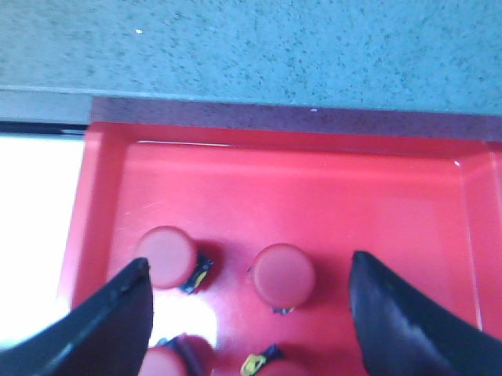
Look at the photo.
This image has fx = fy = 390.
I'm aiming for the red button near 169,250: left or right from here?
left

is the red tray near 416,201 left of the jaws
no

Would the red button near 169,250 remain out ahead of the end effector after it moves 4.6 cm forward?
yes

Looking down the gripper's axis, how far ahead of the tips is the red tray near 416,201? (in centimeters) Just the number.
19.3

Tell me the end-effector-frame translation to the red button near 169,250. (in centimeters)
left: 5.0, down: 4.9, forward: 10.1

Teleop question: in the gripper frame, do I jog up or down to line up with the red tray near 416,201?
down

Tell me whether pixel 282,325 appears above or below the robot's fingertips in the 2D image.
below

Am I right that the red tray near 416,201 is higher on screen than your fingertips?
yes

